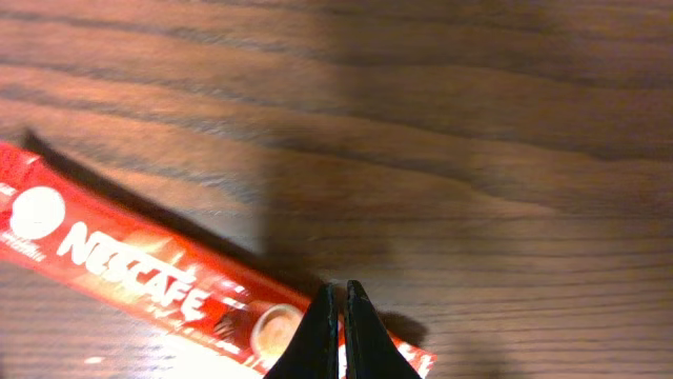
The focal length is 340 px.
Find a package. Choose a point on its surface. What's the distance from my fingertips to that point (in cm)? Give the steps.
Where the fingertips would meet: pixel (332, 313), depth ≈ 9.5 cm
Package: pixel (74, 236), depth ≈ 10.9 cm
Forward = object depth − fingertip depth = 10.9 − 9.5 = 1.4 cm
Right of the fingertips ≈ -8.4 cm
Down from the fingertips ≈ -1.9 cm
Straight-line distance = √(forward² + right² + down²) = √(1.4² + (-8.4)² + (-1.9)²) = 8.7 cm
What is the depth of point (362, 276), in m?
0.12
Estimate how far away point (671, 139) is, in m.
0.12
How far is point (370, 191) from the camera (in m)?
0.12
